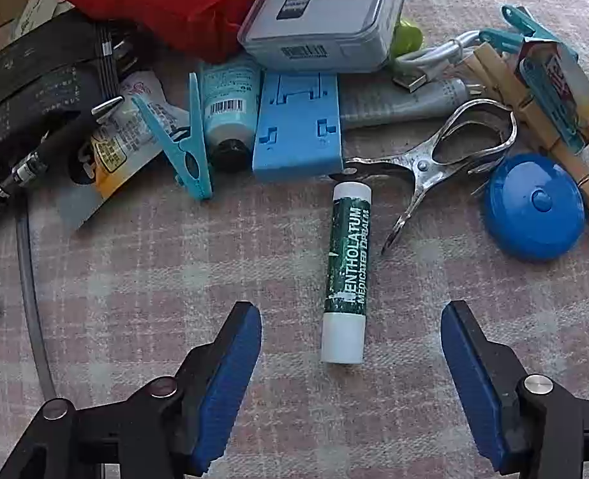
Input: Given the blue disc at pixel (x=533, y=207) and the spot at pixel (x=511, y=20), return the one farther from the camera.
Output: Probably the spot at pixel (x=511, y=20).
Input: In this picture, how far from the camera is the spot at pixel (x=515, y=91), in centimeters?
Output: The spot at pixel (x=515, y=91) sits about 15.0 centimeters away.
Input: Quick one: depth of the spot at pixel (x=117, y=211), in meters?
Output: It's about 0.173 meters away.
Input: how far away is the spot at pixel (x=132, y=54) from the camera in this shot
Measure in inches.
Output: Somewhere near 7.4 inches.
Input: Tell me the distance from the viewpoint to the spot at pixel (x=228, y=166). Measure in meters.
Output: About 0.163 meters from the camera.
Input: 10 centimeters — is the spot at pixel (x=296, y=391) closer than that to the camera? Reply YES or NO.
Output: NO
